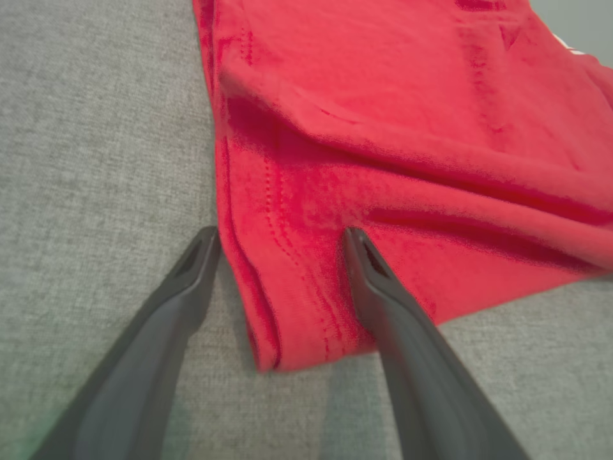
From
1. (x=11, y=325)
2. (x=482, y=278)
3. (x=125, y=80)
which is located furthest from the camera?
(x=482, y=278)

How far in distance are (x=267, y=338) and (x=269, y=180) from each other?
4.9 centimetres

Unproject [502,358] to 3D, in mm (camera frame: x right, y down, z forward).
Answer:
(67, 44, 113)

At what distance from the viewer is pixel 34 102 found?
0.08m

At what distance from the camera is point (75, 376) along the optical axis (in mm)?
65

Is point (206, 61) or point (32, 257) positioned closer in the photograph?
point (32, 257)

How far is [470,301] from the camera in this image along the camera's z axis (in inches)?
4.57

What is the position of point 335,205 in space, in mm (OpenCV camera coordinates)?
(10, -8, 105)

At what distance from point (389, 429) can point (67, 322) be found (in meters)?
0.09

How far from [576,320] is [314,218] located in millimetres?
119

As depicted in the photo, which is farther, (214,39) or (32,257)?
(214,39)

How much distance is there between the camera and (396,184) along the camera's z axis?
115mm

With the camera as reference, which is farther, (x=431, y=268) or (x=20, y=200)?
(x=431, y=268)

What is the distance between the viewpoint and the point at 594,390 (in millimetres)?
126

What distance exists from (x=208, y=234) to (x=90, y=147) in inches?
1.75

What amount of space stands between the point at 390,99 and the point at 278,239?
0.09 meters

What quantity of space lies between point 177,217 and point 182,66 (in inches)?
2.45

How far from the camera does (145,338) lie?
6.2 cm

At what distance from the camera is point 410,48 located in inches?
6.40

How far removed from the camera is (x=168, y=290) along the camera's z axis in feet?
0.23

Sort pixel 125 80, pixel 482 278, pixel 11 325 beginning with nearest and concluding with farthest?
pixel 11 325 → pixel 125 80 → pixel 482 278

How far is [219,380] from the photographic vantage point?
77mm

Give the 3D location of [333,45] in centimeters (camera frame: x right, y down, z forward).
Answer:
(1.3, -8.4, 14.1)
